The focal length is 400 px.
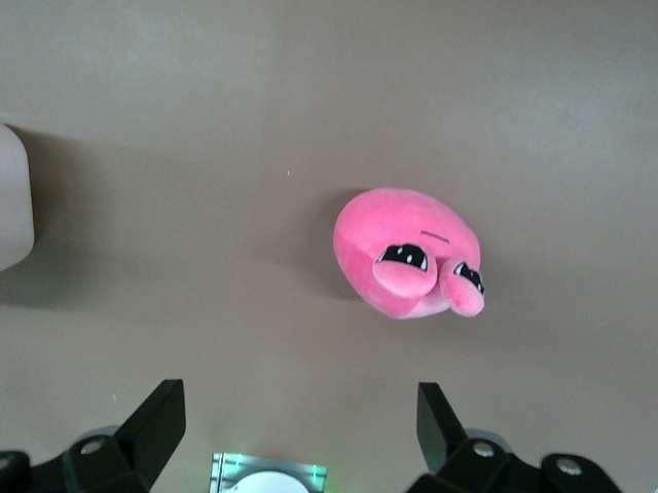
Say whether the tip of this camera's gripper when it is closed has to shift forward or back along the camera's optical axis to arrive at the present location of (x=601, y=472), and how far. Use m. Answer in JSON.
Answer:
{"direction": "back", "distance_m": 0.071}

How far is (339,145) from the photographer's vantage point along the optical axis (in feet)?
1.753

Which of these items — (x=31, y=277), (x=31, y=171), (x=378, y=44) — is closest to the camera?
(x=378, y=44)

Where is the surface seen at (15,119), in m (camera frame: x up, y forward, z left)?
(0.170, 0.522, 0.418)

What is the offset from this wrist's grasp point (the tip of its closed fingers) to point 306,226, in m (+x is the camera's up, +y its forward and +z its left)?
(0.090, 0.399, 0.024)

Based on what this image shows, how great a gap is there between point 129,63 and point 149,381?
18.36 inches

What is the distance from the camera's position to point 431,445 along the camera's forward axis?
0.424 feet

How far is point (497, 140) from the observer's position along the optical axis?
0.534 metres

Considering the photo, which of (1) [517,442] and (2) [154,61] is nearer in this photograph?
(2) [154,61]

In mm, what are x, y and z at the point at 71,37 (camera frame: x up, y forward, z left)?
(266, 497, 328)

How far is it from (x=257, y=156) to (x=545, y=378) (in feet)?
1.838

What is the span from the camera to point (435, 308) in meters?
0.448

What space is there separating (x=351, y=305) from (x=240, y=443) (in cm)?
30.7

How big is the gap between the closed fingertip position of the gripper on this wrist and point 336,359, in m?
0.470

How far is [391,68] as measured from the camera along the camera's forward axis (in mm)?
510

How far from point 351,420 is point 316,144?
1.445 feet

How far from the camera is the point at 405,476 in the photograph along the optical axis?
0.678 m

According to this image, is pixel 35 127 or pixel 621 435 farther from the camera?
pixel 621 435

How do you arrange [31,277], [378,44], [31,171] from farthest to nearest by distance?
[31,277], [31,171], [378,44]

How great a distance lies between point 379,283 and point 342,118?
246 millimetres

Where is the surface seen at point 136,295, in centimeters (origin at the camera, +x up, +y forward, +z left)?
(-7.0, 58.8, 29.0)

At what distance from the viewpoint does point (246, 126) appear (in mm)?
527

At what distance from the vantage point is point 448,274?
39.7 cm

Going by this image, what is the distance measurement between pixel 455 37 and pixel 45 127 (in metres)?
0.550

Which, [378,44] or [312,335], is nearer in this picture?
[378,44]

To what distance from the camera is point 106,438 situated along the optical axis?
118mm

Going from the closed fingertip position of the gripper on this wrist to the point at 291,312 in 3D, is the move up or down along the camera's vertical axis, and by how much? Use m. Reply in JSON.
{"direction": "down", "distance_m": 0.037}
